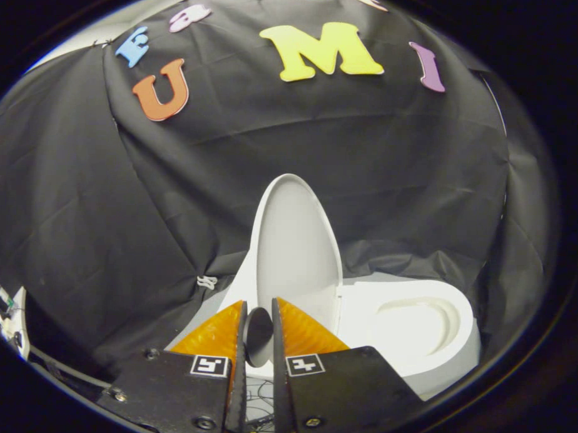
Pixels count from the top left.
<question>How much distance separates the camera from the toilet seat at column 356, row 308 in mm? Leave out the unit.</question>
<answer>453</answer>
<question>What is the depth value of the point at column 161, row 172 in mm? Leave out the unit.</question>
<answer>845</answer>
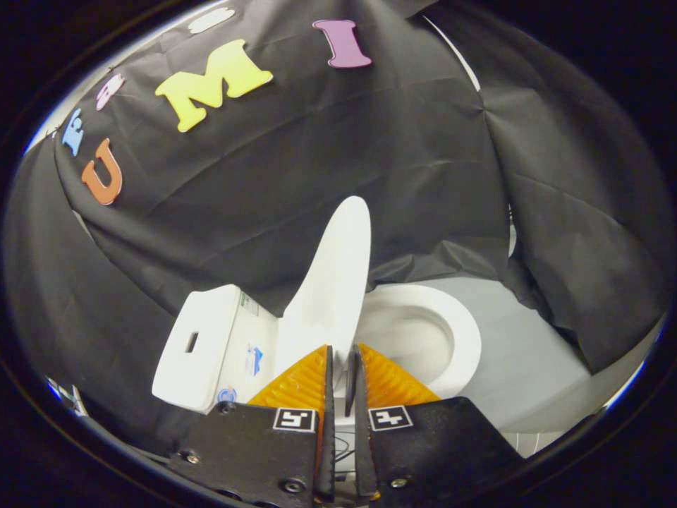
<question>How much distance separates the camera from the point at column 472, row 355 in mm? Leave out the unit.</question>
<answer>333</answer>
<question>What is the depth value of the point at column 510, row 288 in mm? Leave out the unit.</question>
<answer>713</answer>
